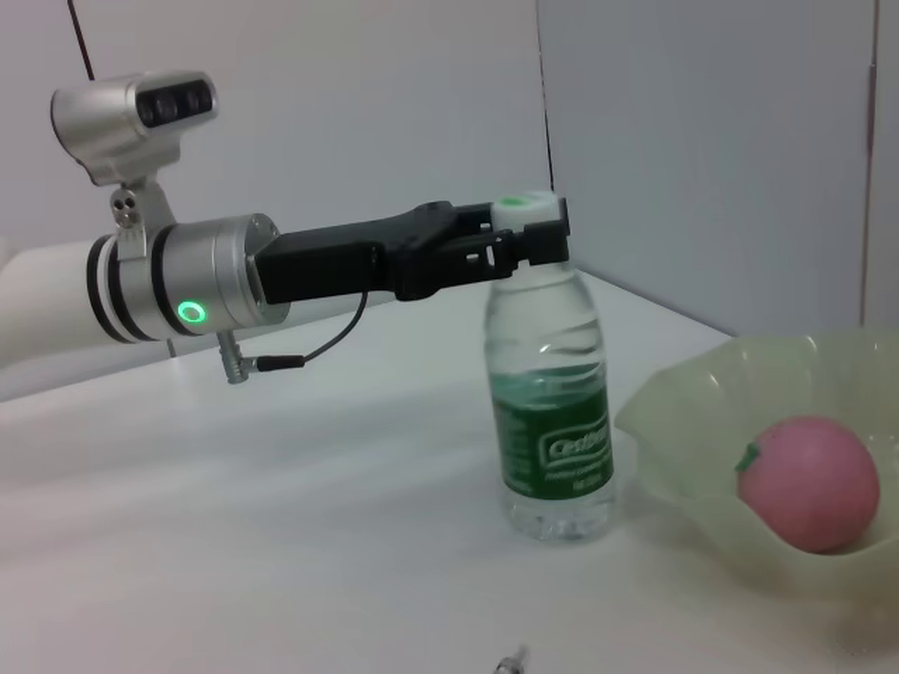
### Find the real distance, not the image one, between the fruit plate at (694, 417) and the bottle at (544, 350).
0.12m.

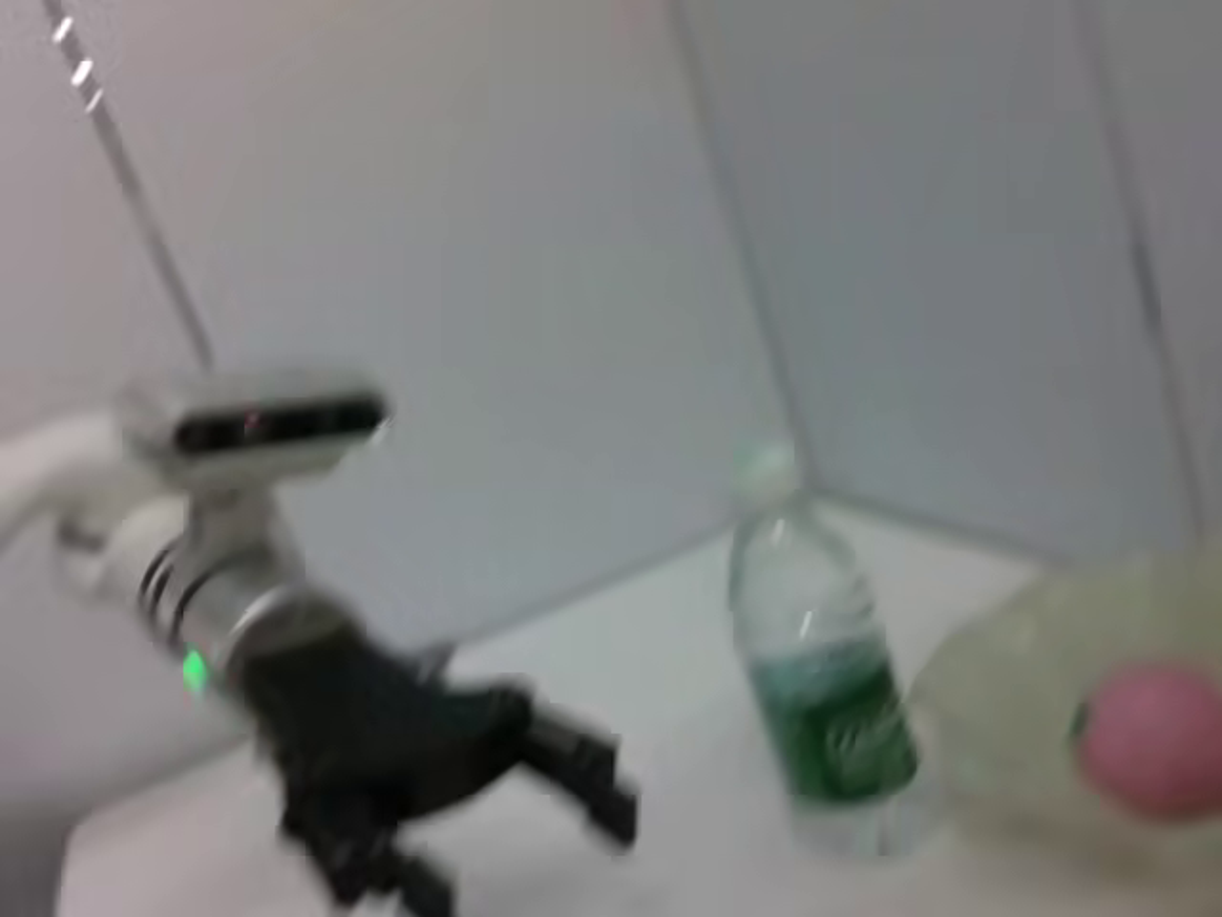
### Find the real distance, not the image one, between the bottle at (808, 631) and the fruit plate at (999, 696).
0.11m.

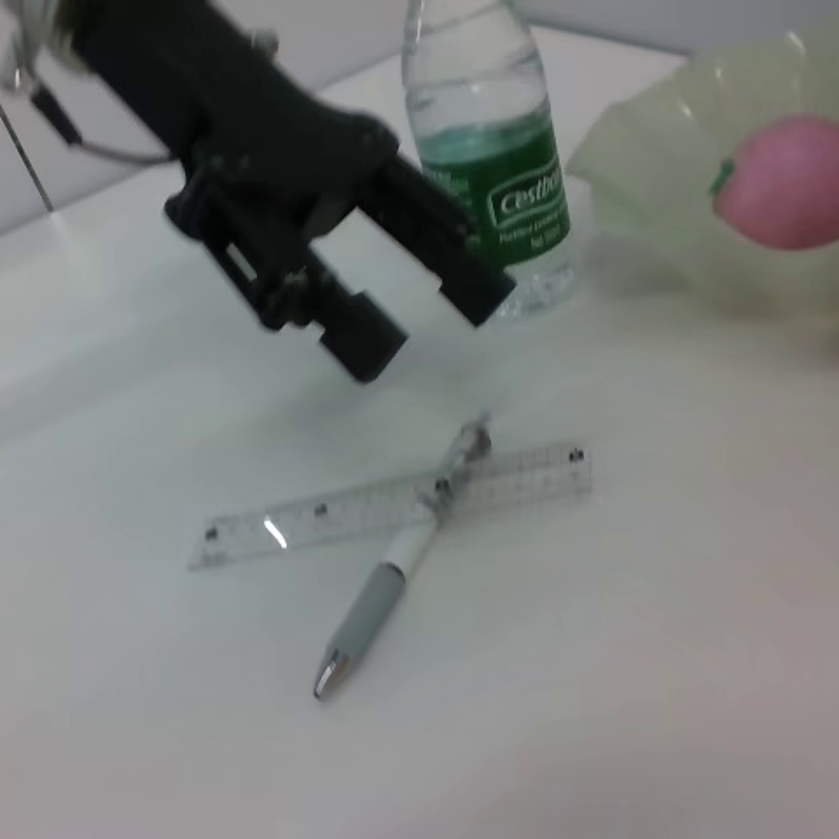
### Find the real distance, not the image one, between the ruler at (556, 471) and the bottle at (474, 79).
0.17m.

